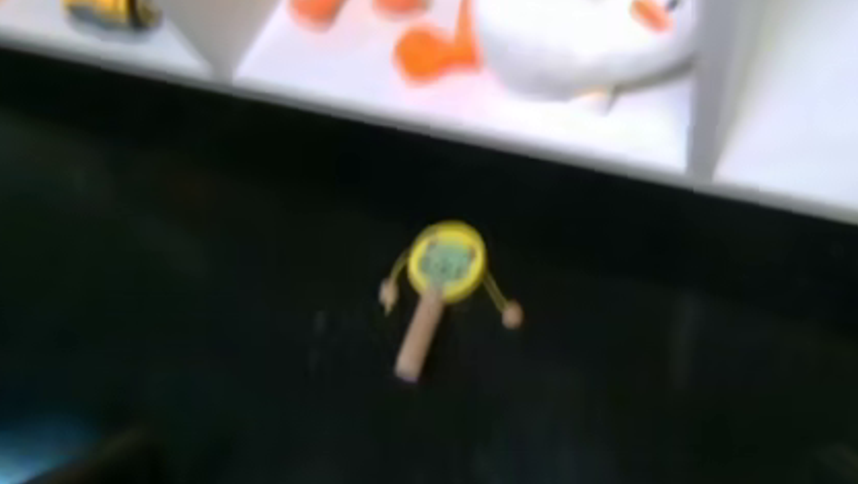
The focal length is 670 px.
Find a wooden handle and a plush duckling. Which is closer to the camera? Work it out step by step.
Wooden handle: at (429, 312), depth ≈ 41.4 cm
Plush duckling: at (581, 27), depth ≈ 32.2 cm
Comparison: 32.2 < 41.4
Closer to the camera: plush duckling
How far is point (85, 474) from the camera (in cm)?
7.6
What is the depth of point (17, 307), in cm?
51.0
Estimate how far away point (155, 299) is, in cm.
48.0
